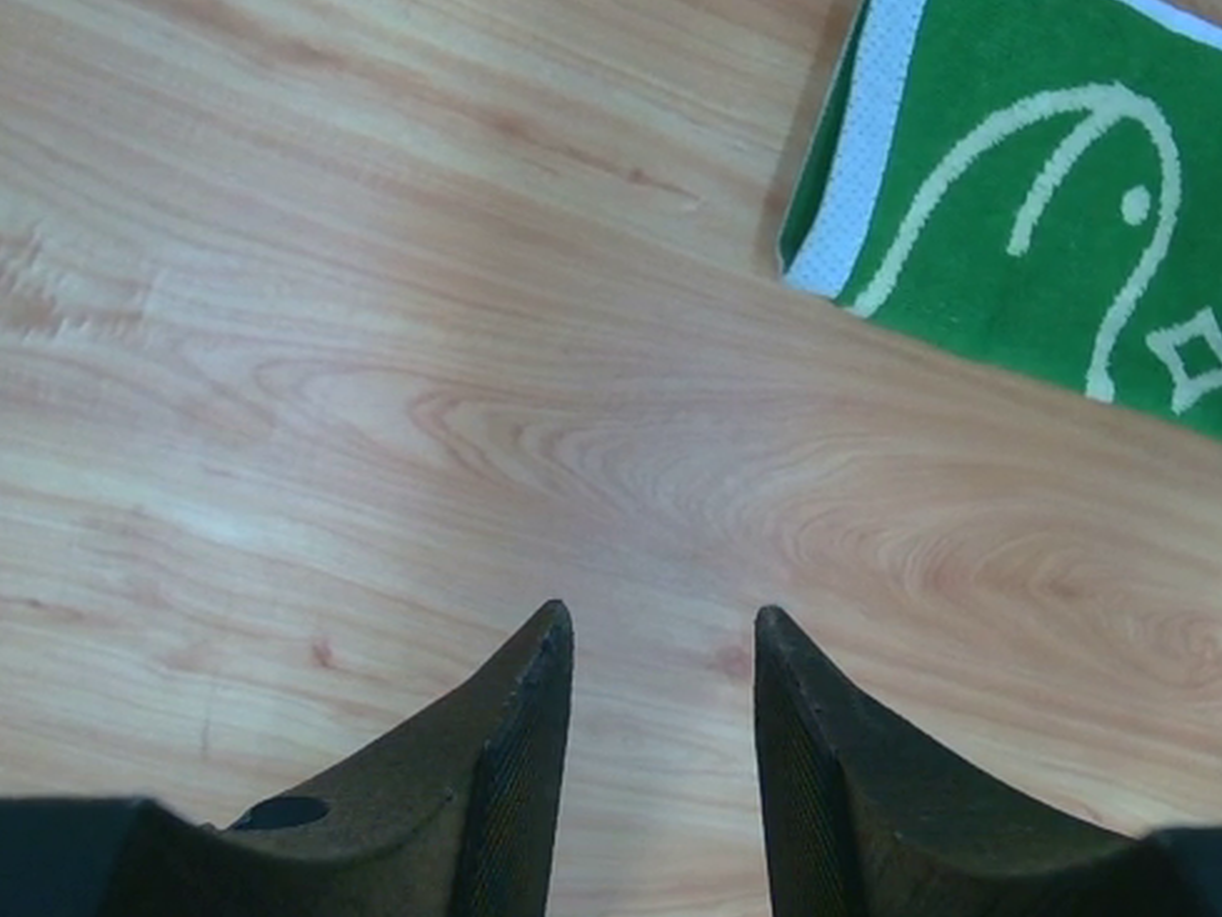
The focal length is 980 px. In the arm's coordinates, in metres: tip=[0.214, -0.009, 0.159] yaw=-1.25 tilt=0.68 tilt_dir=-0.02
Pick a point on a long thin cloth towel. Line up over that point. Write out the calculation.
Long thin cloth towel: at (1065, 183)
Where the gripper would land: (535, 452)
Offset right in the picture ≈ 0.167 m
Offset up in the picture ≈ 0.080 m
Picture right, in the arm's axes = (cos(yaw), sin(yaw)) = (cos(-1.25), sin(-1.25)) = (0.315, -0.949)
Picture up, in the arm's axes = (-sin(yaw), cos(yaw)) = (0.949, 0.315)
Move = offset right · picture right + offset up · picture up = 0.167 · (0.315, -0.949) + 0.080 · (0.949, 0.315) = (0.129, -0.133) m
Goal = tip + move = (0.214, -0.009) + (0.129, -0.133) = (0.343, -0.142) m
Length of the move = √(0.129² + (-0.133)²) = 0.185 m
Lined up to begin with (within 0.02 m)? 0.185 ≥ 0.02, so no
